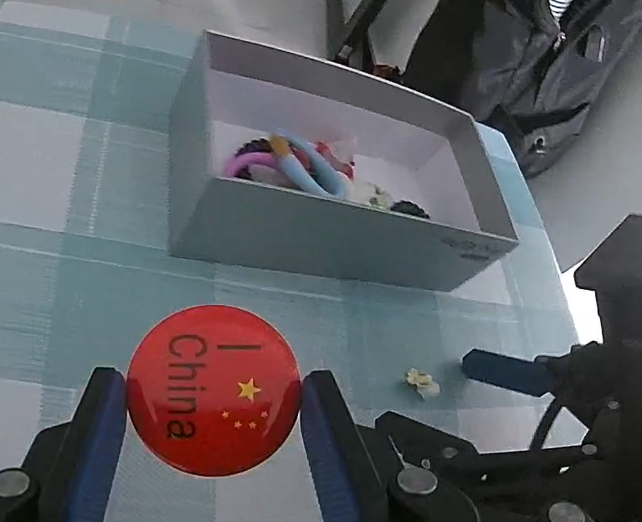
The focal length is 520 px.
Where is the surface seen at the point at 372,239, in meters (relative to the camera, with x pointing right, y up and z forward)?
(0.025, 0.010, 0.251)

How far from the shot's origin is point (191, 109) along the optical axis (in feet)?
0.765

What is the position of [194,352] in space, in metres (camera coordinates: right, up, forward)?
(-0.030, -0.022, 0.119)

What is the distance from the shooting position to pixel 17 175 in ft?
0.701

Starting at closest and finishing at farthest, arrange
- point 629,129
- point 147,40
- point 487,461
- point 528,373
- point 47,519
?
1. point 47,519
2. point 487,461
3. point 528,373
4. point 147,40
5. point 629,129

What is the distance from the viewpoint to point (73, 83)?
257mm

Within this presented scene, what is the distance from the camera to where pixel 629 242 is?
17.1cm

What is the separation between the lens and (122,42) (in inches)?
11.51

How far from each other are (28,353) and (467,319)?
0.837 feet

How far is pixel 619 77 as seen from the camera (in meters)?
0.543

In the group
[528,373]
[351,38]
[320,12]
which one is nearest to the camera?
[528,373]

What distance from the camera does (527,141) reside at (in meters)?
0.550

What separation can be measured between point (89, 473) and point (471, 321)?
0.927 feet

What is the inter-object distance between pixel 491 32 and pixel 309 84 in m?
0.363

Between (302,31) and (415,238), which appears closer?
(415,238)

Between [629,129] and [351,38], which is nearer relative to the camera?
[629,129]

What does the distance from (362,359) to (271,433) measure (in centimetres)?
15.6

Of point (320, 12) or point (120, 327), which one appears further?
point (320, 12)

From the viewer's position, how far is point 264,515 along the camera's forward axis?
0.663ft

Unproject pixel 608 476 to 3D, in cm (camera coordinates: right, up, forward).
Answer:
(10.9, -7.5, 15.5)

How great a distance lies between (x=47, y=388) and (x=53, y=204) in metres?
0.090

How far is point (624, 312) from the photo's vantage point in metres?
0.150

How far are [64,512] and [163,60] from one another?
0.966 ft
